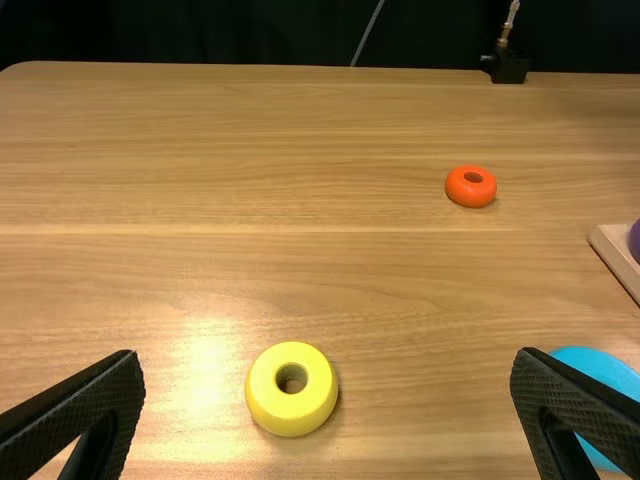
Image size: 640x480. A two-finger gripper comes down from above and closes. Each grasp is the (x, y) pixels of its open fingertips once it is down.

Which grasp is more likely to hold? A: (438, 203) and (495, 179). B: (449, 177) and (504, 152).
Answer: A

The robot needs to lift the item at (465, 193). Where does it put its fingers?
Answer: [[433, 181], [506, 203]]

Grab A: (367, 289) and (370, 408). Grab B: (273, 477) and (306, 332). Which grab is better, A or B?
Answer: B

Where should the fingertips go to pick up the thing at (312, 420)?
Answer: [[226, 400], [355, 389]]

